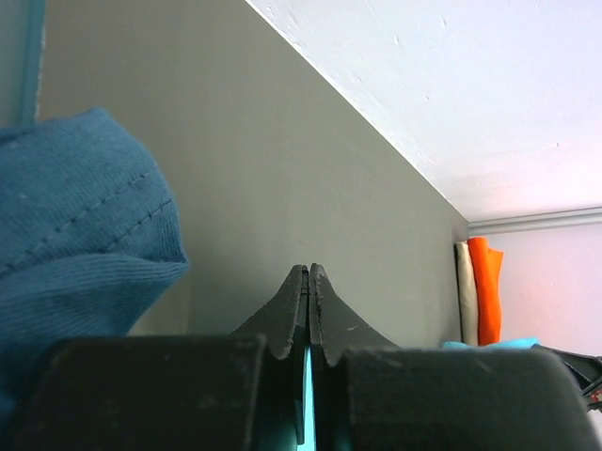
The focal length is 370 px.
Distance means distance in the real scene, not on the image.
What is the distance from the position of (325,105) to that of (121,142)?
21.0 cm

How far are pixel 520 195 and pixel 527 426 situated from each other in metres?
0.754

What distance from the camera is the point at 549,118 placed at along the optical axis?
393mm

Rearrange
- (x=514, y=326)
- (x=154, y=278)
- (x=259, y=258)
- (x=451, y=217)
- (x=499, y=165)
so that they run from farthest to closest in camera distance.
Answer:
(x=514, y=326) → (x=451, y=217) → (x=499, y=165) → (x=259, y=258) → (x=154, y=278)

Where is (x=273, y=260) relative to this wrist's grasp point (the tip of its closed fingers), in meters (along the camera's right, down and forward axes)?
(-0.020, 0.002, 0.071)

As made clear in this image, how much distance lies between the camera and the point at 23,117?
0.118 m

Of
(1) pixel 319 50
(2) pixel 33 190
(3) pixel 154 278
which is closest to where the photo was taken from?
(2) pixel 33 190

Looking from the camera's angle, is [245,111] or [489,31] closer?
[245,111]

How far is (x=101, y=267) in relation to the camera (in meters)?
0.107

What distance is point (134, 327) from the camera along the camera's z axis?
0.141 metres

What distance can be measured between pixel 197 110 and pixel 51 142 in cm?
8.6

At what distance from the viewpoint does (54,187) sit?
0.103m

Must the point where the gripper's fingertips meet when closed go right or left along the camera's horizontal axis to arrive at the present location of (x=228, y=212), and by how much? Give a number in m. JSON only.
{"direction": "left", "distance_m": 0.042}

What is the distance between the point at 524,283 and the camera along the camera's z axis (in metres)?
0.831

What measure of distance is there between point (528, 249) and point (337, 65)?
0.746 metres

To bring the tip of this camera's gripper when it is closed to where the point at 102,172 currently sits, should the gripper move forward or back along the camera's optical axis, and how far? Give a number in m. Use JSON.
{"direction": "back", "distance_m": 0.034}

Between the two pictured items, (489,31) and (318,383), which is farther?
(489,31)

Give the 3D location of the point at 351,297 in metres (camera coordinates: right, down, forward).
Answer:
(0.038, 0.059, 0.304)

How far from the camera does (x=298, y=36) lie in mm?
270

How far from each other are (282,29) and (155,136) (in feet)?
0.499

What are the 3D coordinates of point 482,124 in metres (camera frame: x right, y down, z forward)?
(0.197, -0.114, 0.407)

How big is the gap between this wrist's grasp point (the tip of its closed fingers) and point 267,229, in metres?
0.076

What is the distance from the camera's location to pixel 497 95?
350 millimetres

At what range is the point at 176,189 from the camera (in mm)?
166

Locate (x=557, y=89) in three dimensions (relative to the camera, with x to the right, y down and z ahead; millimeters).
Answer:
(235, -127, 339)

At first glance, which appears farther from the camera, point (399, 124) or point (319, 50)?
point (399, 124)

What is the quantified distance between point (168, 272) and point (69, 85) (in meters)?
0.077
